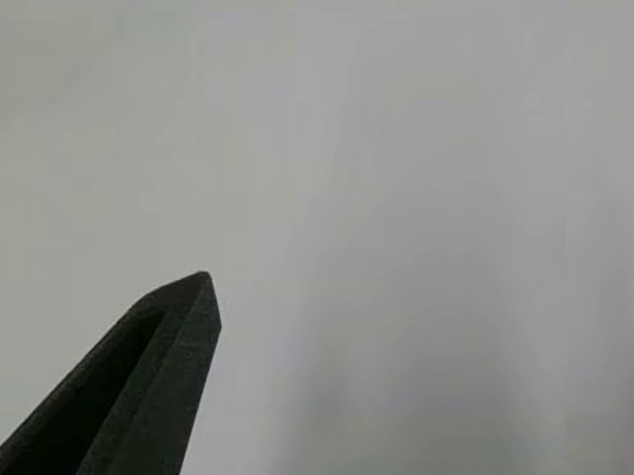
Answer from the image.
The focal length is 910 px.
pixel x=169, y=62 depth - 44.8 cm.
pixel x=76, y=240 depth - 37.4 cm.
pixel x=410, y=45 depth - 45.9 cm.
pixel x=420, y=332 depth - 33.9 cm.
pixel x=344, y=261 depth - 36.4 cm.
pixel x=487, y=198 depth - 38.7 cm.
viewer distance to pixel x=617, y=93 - 43.4 cm.
